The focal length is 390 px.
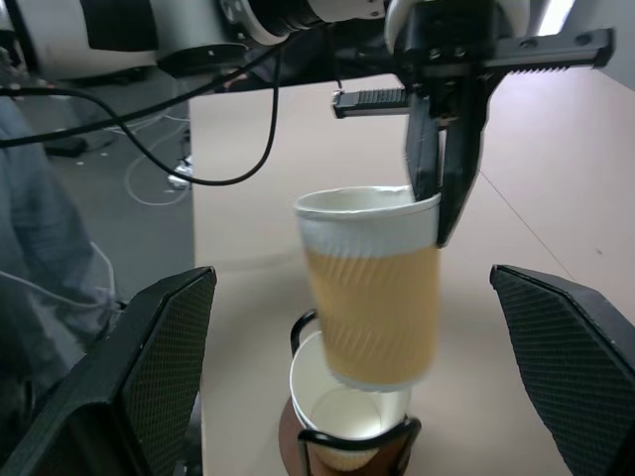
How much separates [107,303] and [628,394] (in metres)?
1.07

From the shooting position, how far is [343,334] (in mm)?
193

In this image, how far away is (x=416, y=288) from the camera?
0.593ft

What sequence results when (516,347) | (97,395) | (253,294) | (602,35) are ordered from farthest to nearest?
(253,294), (602,35), (516,347), (97,395)

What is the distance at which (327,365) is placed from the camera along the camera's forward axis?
0.21 metres

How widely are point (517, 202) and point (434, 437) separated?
331 mm

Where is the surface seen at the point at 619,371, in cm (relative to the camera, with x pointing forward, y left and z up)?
(6.1, -4.8, -2.1)

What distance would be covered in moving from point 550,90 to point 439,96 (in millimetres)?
711

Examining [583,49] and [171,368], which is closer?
[171,368]

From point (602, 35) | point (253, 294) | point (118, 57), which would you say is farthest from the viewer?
point (253, 294)

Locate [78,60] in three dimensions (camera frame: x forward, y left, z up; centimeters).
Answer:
(24.6, 14.8, 11.3)

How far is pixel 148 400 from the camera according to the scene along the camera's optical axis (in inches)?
2.49

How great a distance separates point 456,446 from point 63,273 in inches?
34.44

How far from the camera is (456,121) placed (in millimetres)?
173

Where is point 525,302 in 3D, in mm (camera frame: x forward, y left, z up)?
(88, -49, -15)

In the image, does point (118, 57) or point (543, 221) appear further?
point (543, 221)

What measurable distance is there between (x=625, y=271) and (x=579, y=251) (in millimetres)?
47

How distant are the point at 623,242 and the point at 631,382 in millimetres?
507

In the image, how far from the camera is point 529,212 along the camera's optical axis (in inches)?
19.25

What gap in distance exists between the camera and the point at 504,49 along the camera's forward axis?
0.17 metres

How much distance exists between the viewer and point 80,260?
888 mm

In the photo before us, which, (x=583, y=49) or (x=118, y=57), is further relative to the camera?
(x=118, y=57)

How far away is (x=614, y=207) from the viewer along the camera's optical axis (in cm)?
49.8
